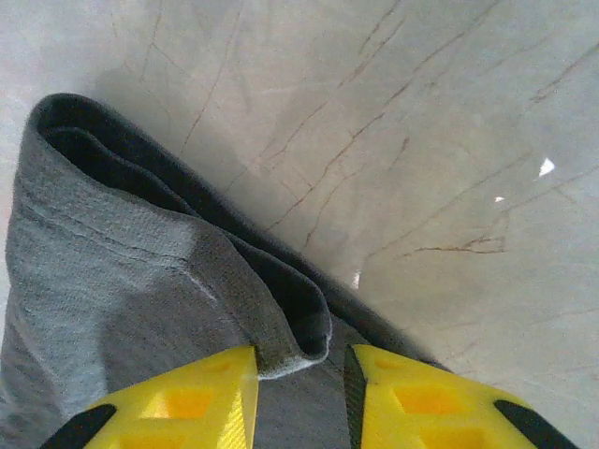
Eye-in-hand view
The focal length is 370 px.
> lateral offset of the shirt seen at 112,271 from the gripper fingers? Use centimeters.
left: 5.1 cm
